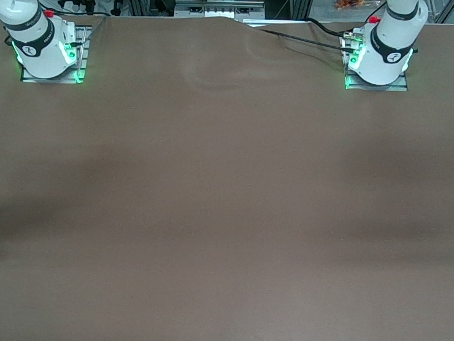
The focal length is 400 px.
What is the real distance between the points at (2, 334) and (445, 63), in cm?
151.6
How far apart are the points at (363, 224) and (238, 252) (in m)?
0.35
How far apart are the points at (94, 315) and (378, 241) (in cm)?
78.0
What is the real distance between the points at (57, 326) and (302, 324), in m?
0.62
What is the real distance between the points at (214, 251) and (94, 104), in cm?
58.7
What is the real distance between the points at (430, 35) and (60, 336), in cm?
144.0
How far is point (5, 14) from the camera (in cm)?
103.6
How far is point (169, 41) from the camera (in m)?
1.28
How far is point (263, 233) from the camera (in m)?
1.09
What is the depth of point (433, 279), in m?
1.06
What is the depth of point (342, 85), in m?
1.24
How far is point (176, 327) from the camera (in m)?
1.01
